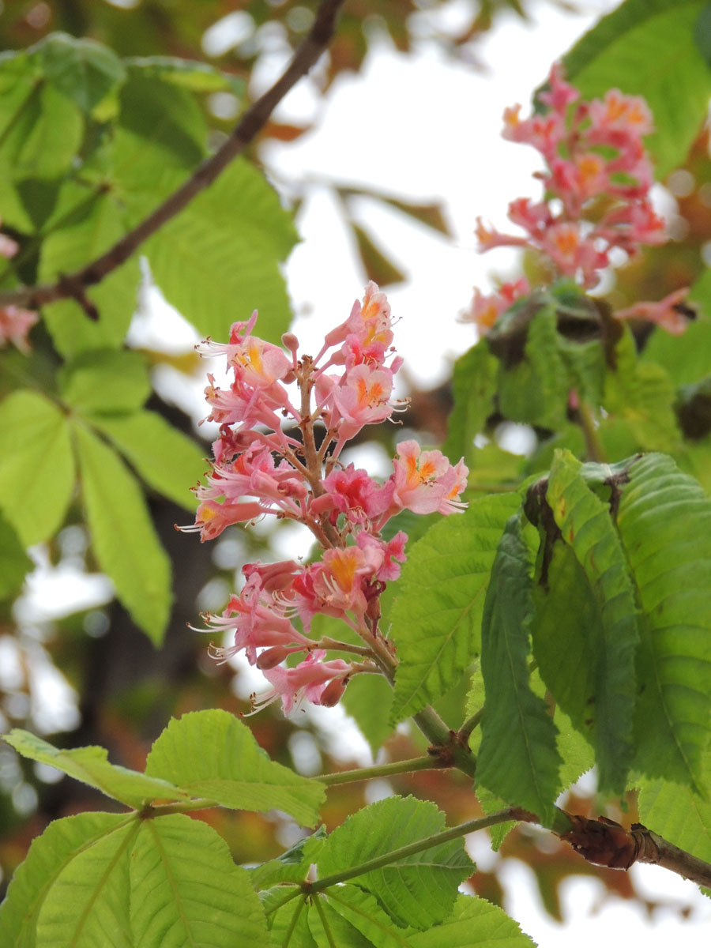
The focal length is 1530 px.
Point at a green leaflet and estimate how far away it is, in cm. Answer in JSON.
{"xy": [588, 622], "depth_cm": 48.7}
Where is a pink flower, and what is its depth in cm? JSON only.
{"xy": [302, 682], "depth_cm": 55.7}
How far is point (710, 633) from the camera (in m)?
0.455
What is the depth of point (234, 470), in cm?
55.0
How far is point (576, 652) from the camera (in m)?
0.488
